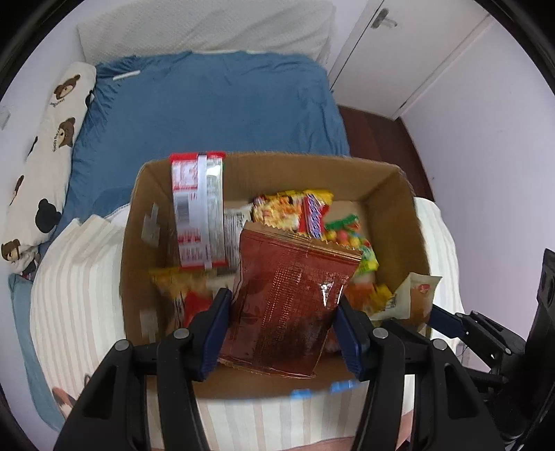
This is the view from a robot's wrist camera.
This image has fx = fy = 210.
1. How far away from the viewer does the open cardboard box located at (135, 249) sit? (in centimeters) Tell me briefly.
In camera coordinates, the open cardboard box located at (135, 249) has a depth of 18.6 cm.
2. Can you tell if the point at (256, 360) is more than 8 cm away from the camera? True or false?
True.
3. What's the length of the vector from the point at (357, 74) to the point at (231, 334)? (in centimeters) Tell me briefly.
The straight-line distance between the point at (357, 74) and the point at (231, 334) is 162.8 cm.
